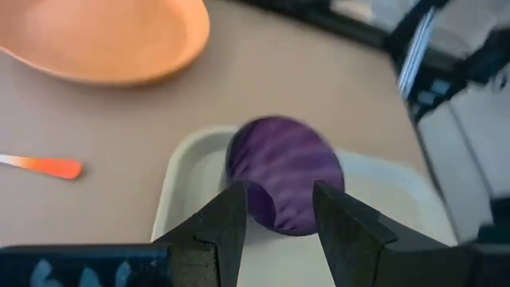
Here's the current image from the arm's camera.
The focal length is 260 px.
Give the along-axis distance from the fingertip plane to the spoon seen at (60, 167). 0.14 meters
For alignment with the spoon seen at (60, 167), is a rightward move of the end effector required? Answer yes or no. no
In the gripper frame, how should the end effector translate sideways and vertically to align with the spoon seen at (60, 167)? left: 0.21 meters, down: 0.05 meters
